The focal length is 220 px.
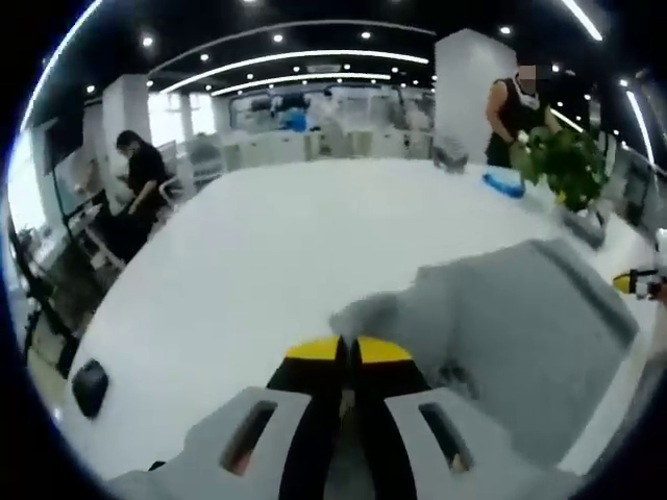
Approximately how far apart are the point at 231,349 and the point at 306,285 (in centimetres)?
14.8

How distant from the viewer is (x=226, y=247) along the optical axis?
17.06 inches

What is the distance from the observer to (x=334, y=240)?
44.6 cm

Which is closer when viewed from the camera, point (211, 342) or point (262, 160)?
point (211, 342)

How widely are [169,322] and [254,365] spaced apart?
0.175 meters

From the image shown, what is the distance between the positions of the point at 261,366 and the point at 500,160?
1.694 metres

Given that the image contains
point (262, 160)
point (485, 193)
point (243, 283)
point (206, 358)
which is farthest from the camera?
point (262, 160)

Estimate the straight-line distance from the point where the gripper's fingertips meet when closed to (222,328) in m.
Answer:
0.217

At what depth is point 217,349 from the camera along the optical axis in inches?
8.90

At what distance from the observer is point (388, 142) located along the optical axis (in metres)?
2.435

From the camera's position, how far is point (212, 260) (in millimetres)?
390

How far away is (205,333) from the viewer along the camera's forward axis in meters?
0.244

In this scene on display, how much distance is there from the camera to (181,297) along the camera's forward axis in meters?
0.300

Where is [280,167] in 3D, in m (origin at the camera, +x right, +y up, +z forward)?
(-0.292, 0.367, 0.961)

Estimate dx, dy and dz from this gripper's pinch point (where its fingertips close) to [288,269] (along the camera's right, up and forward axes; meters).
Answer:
(-0.091, 0.011, 0.243)

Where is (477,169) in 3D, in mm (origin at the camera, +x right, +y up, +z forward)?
(684, 390, 930)

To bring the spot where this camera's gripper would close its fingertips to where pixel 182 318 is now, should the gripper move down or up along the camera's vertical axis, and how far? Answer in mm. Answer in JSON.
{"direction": "down", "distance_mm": 61}

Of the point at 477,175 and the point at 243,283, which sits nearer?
the point at 243,283

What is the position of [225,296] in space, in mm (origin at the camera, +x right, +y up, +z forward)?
(-186, -80, 309)

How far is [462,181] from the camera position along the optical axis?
0.763m

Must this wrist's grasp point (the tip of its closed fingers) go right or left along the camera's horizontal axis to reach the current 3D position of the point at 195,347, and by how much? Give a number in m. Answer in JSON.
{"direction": "left", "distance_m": 0.194}

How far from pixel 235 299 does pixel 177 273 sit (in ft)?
0.589

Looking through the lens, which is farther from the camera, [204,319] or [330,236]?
[330,236]

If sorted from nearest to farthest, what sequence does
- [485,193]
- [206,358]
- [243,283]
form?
[206,358] → [243,283] → [485,193]

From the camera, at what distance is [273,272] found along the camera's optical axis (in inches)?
14.17

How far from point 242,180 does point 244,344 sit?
790 mm

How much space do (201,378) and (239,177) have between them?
88.7 centimetres
